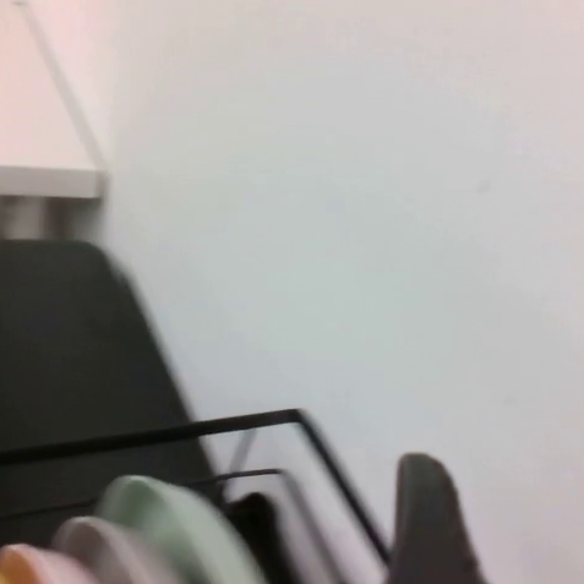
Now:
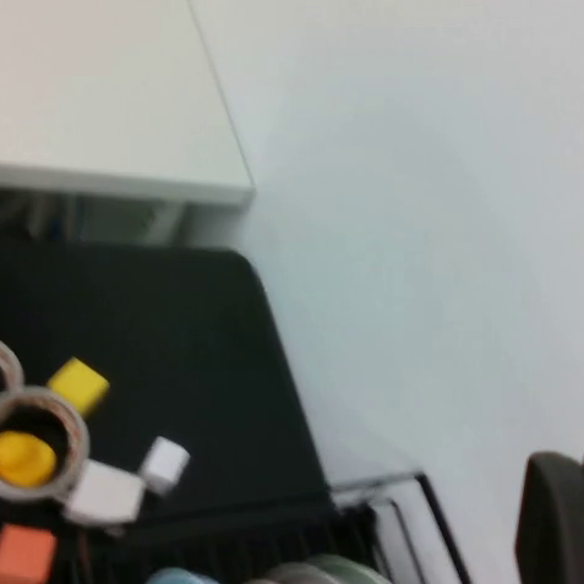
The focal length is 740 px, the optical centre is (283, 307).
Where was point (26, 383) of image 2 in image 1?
out of view
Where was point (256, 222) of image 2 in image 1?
[114, 205]
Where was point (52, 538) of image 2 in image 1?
out of view
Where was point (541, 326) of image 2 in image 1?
[373, 128]
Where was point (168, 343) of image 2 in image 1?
out of view
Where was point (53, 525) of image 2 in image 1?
out of view
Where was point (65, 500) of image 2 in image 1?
out of view
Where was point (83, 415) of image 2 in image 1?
out of view
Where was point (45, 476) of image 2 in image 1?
out of view
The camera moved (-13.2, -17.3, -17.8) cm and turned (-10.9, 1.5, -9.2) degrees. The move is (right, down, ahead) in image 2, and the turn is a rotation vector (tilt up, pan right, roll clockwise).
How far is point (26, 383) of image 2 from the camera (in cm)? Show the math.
Same point in image 1: out of view, so can't triangulate
Estimated depth ≈ 66.2 cm
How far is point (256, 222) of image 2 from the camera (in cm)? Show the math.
Same point in image 1: (114, 205)
Lens distortion: small
Corrected for the turn = (114, 205) rotated by (10.9, -1.5, 9.2) degrees = (116, 26)
Parallax in y = 26 - 222 = -196 px
Pixels from centre = 26 - 307 = -281 px
Depth = (focal length · move down - pixels from centre · move ahead) / parallax = (740 · (-17.3) - (-281) · (-17.8)) / (-196) = (-12802 - 5001.8) / (-196) = -17803.8 / (-196) = 90.8 cm
